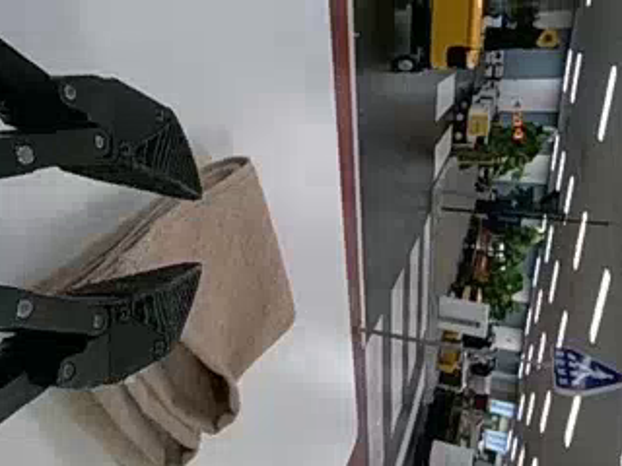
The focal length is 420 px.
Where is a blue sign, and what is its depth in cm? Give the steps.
Location: (586, 377)
Edges: (554, 371), (619, 371)
Size in pixels = 619 - 554 = 65 px
True size ≈ 46.2 cm
Depth = focal length · true size / size in pixels = 420 · 46.2 / 65 = 298.5 cm
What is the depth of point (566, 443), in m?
7.026
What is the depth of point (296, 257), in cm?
55.1
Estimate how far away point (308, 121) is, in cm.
54.3
